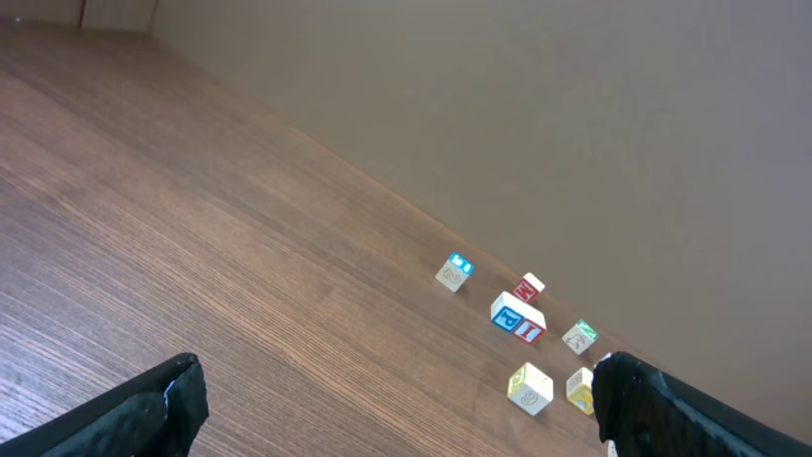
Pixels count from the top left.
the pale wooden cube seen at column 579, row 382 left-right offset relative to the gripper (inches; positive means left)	-7.2
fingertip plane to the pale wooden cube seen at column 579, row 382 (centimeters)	24.9
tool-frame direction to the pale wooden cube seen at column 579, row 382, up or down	down
